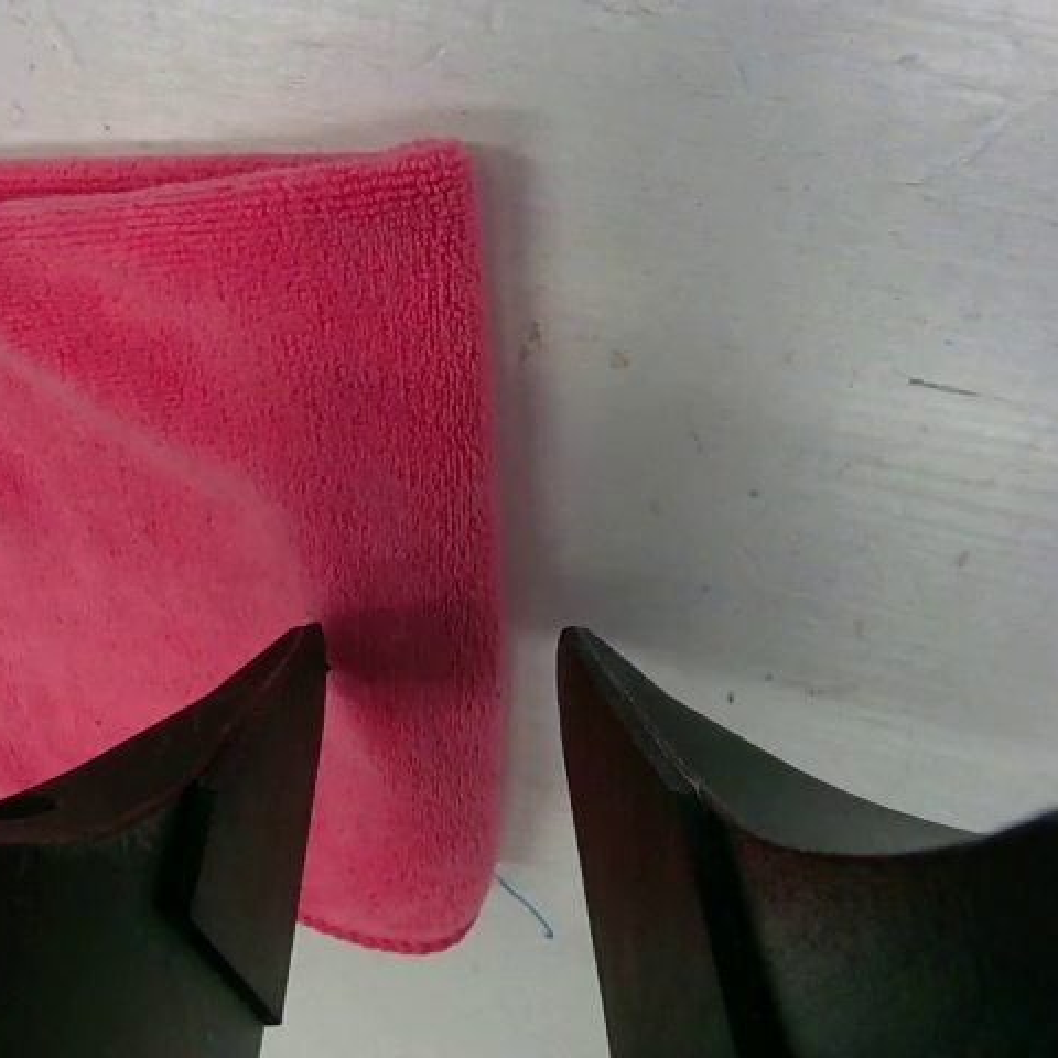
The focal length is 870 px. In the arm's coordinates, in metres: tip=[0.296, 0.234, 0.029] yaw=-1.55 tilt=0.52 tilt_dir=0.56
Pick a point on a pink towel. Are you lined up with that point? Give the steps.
Pink towel: at (80, 428)
Where the gripper would land: (457, 615)
Offset right in the image ≈ -0.073 m
Offset up in the image ≈ 0.030 m
Image right, in the arm's axes = (cos(yaw), sin(yaw)) = (cos(-1.55), sin(-1.55)) = (0.021, -1.000)
Image up, in the arm's axes = (-sin(yaw), cos(yaw)) = (1.000, 0.021)
Move = offset right · image right + offset up · image up = -0.073 · (0.021, -1.000) + 0.030 · (1.000, 0.021) = (0.028, 0.074) m
Goal = tip + move = (0.296, 0.234) + (0.028, 0.074) = (0.324, 0.308) m
Length of the move = √(0.028² + 0.074²) = 0.079 m
Lined up (within 0.02 m)? 0.079 ≥ 0.02, so no
